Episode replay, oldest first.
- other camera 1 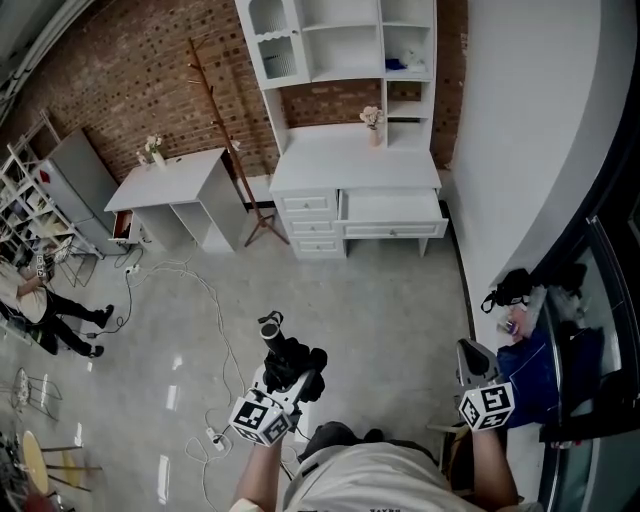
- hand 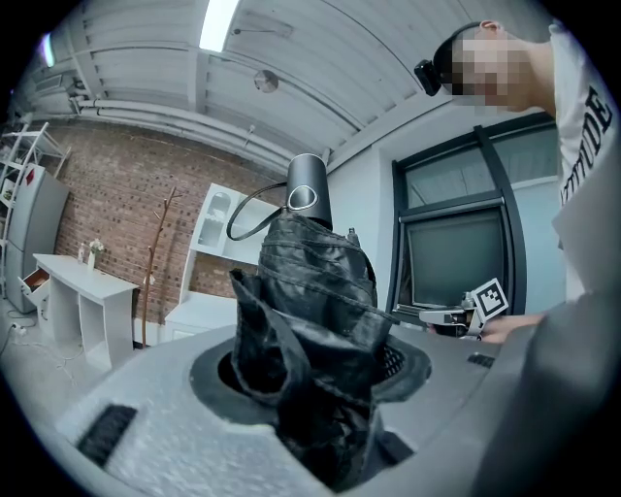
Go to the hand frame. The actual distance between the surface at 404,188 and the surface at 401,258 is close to 33.9 inches.
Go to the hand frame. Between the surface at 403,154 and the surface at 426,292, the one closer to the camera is the surface at 426,292.
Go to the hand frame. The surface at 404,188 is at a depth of 56.3 inches.
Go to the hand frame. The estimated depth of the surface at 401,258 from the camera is 45.5 inches.
